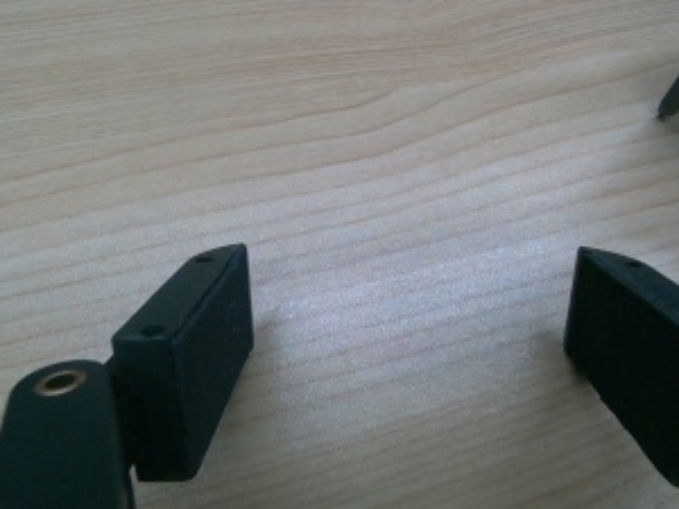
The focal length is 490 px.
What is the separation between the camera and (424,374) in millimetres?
104

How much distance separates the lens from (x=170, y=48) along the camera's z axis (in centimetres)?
15.5

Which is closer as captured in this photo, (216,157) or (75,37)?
(216,157)

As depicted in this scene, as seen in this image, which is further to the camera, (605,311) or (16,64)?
(16,64)

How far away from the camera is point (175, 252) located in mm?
120

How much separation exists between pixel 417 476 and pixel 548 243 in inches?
2.45

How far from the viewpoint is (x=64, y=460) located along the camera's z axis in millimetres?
53

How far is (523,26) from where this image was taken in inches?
6.11

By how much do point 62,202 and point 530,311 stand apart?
11.8 centimetres

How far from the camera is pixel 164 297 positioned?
0.250ft

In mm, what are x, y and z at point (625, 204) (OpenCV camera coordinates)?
(73, -13, 121)

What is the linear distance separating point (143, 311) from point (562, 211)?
0.327 feet

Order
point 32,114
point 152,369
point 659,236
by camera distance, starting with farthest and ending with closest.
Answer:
point 32,114 > point 659,236 > point 152,369

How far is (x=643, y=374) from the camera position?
69mm

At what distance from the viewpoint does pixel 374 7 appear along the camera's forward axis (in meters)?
0.162

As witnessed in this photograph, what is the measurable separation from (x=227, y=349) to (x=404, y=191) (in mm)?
64

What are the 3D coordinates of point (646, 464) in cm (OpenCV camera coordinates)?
(6.0, 4.1, 9.3)

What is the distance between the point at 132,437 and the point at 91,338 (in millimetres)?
50

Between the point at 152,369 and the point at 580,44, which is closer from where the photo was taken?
the point at 152,369

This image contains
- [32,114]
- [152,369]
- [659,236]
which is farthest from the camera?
[32,114]

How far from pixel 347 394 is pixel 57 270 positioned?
2.94 inches

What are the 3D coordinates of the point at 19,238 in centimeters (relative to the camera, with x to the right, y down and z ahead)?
(-7.8, -0.4, 12.3)

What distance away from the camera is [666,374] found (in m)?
0.064
